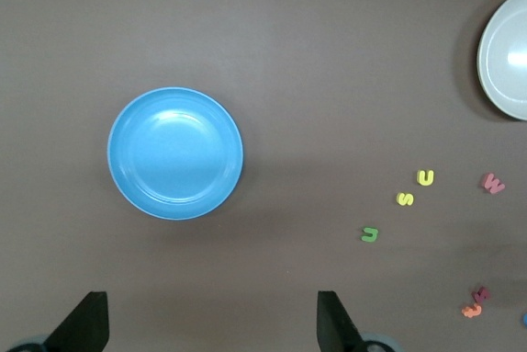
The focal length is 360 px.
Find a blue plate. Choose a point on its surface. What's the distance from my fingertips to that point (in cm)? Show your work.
Where the fingertips would meet: pixel (213, 298), depth ≈ 16.4 cm
Blue plate: pixel (174, 153), depth ≈ 54.2 cm
Forward = object depth − fingertip depth = 54.2 − 16.4 = 37.8 cm
Right of the fingertips ≈ -8.3 cm
Down from the fingertips ≈ -7.9 cm
Distance = √(forward² + right² + down²) = √(37.8² + (-8.3)² + (-7.9)²) = 39.5 cm
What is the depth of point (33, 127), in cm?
53.4
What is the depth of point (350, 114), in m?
0.55
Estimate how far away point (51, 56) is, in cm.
51.8
